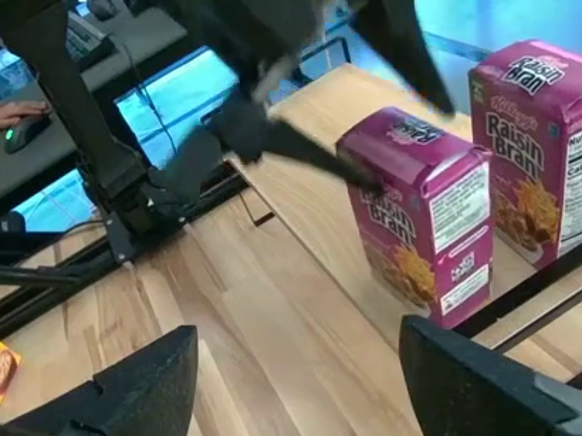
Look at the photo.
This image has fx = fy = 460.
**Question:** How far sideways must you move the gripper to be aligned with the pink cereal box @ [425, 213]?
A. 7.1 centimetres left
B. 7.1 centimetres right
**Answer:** B

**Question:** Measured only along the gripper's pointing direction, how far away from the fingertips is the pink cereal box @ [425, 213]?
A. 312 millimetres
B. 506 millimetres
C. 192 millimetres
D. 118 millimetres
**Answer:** D

